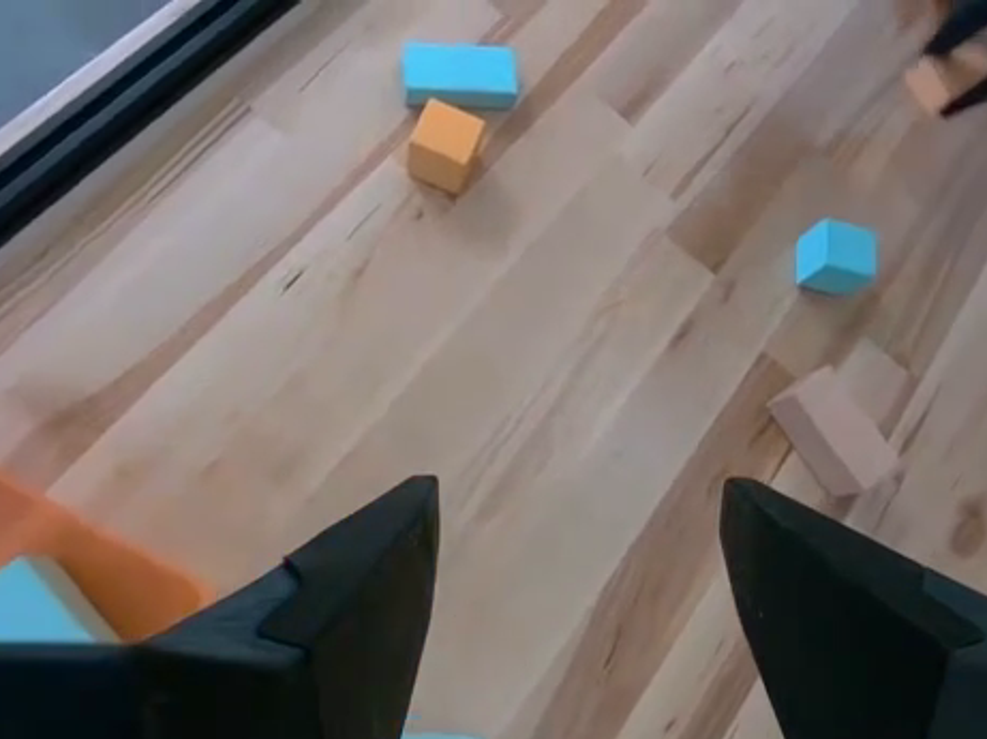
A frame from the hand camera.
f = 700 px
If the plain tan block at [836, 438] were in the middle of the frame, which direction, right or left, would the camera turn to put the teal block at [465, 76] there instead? left
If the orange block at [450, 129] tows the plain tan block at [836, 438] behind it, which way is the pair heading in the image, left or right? left
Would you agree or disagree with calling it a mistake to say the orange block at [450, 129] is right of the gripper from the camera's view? agree
